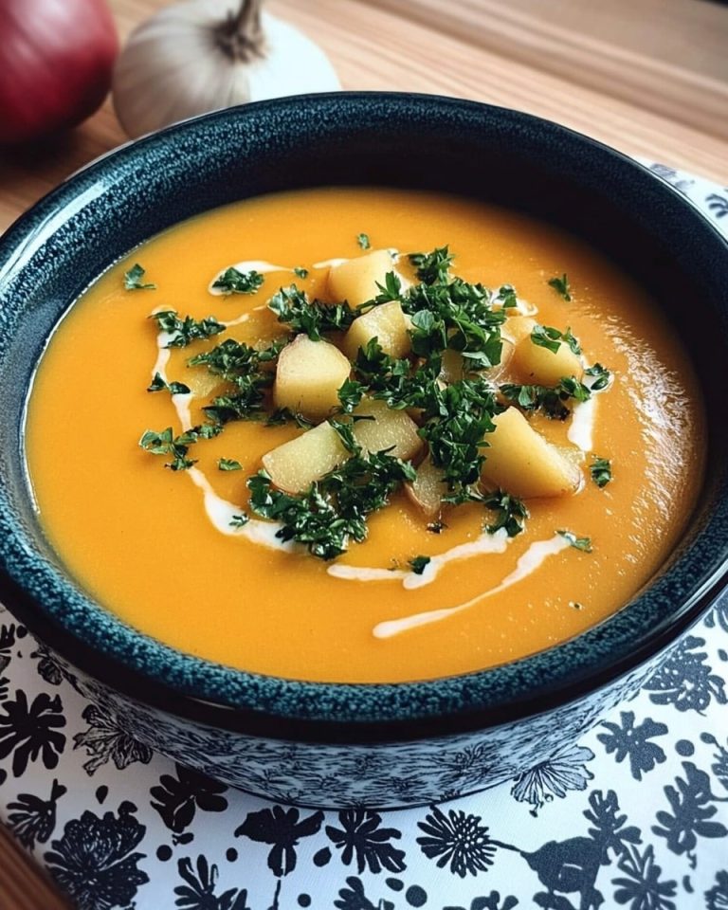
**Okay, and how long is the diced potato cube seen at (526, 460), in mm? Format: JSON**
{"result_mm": 23}

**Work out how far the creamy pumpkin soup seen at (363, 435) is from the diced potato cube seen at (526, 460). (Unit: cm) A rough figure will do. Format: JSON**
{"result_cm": 4}

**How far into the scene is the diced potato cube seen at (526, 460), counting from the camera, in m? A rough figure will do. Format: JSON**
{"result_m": 0.36}

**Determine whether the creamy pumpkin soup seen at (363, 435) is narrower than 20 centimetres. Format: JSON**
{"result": true}

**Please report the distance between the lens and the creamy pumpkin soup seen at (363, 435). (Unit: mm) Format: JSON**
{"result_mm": 367}

